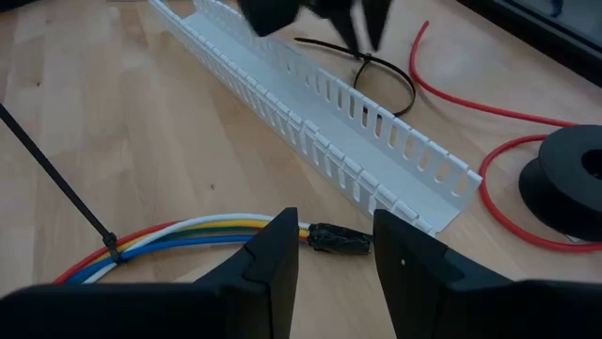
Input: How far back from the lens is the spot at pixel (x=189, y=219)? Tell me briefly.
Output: The z-distance from the camera to the spot at pixel (x=189, y=219) is 22.7cm.
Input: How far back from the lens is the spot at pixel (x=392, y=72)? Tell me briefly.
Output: The z-distance from the camera to the spot at pixel (x=392, y=72) is 30.6cm.
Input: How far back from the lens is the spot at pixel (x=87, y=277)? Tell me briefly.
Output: The z-distance from the camera to the spot at pixel (x=87, y=277) is 22.0cm.
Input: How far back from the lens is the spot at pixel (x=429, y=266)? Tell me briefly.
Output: The z-distance from the camera to the spot at pixel (x=429, y=266) is 6.5cm.
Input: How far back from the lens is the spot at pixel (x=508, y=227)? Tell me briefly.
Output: The z-distance from the camera to the spot at pixel (x=508, y=227) is 20.6cm.
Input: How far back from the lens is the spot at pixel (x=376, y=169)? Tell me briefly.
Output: The z-distance from the camera to the spot at pixel (x=376, y=169) is 24.2cm.
